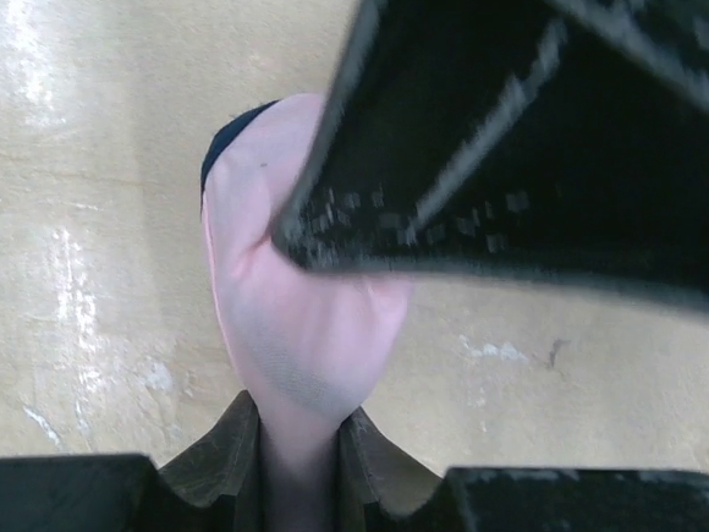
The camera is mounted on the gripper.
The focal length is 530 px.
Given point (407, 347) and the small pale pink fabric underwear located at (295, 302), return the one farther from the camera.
point (407, 347)
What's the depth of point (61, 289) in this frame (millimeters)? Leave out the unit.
175
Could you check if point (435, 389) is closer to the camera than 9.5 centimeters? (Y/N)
N
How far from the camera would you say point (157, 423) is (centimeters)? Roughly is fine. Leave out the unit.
19
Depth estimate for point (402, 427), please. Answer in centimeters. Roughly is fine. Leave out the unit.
21
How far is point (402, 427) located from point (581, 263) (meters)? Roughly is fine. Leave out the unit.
0.14
